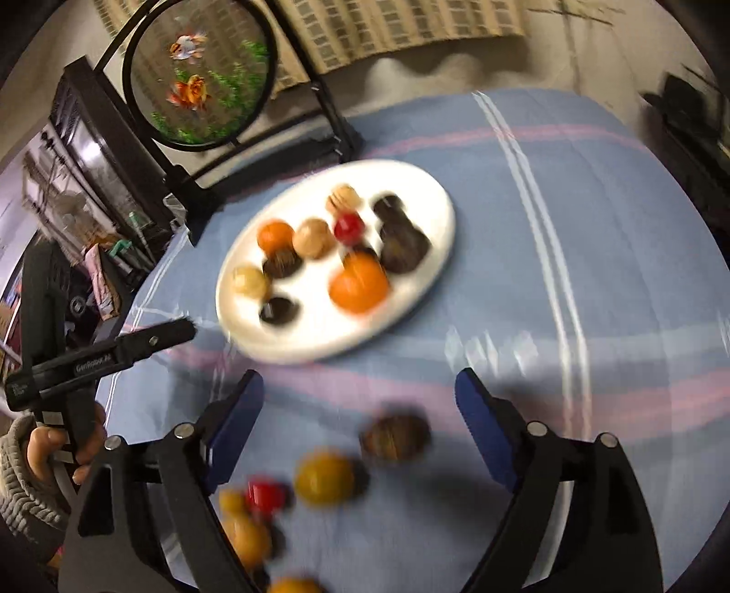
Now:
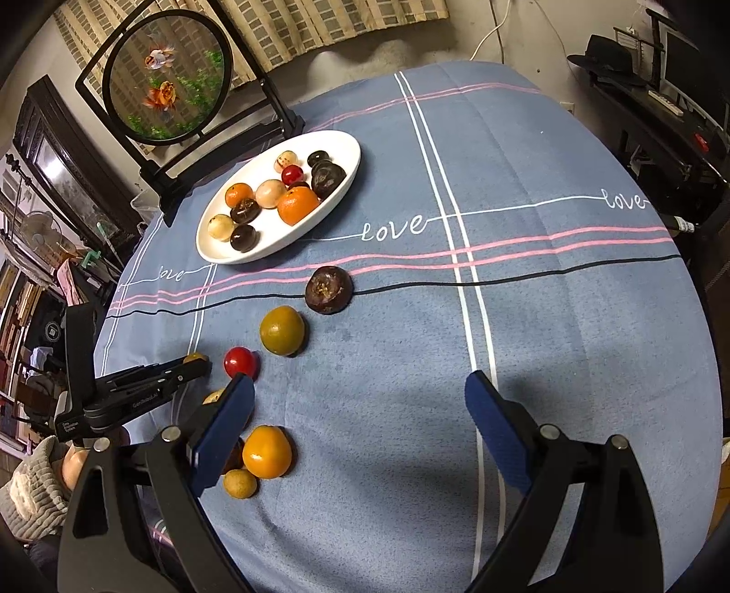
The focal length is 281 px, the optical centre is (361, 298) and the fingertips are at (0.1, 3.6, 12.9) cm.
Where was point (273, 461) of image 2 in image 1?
out of view
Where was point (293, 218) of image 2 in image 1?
[349, 307]
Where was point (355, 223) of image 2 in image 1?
[438, 328]
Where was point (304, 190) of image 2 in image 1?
[366, 262]
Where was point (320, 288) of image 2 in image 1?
[383, 443]
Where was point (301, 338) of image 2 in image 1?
[350, 495]
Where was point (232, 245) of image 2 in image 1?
[261, 318]
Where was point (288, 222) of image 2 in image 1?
[340, 308]
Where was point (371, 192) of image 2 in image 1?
[461, 281]
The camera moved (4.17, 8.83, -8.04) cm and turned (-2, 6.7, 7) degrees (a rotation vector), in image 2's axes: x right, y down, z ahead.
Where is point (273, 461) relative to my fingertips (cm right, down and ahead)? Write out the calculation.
Match in image 1: out of view, so can't triangulate
Depth ≈ 16.8 cm
Right of the camera ≈ -6.3 cm
Down from the camera ≈ 11.6 cm
From the fingertips = (right, down, depth) - fingertips = (-6.3, 11.6, 16.8) - (0.1, 3.6, 12.9) = (-6.4, 8.0, 3.9) cm
Is that point where the fingertips would close? no
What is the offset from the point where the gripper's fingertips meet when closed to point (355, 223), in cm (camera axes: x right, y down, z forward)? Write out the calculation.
Match in image 1: (438, 328)
Lens distortion: small
With the camera's turn undone = (438, 328) rotated by (2, -6.7, -7) degrees = (406, 310)
Disparity in y = 310 - 223 = 87 px
Pixels from centre = 310 - 298 = 12 px
Depth = (focal length × move down - pixels from centre × move ahead) / disparity = (281 × 8.83 - 12 × (-8.04)) / 87 = (2481.23 - (-96.48)) / 87 = 2577.71 / 87 = 29.6 cm
Right of the camera ≈ -0.7 cm
Down from the camera ≈ -8.1 cm
From the fingertips = (right, down, depth) - fingertips = (-0.7, -8.1, 29.6) - (0.1, 3.6, 12.9) = (-0.8, -11.7, 16.7) cm
Is that point where the fingertips would close? no
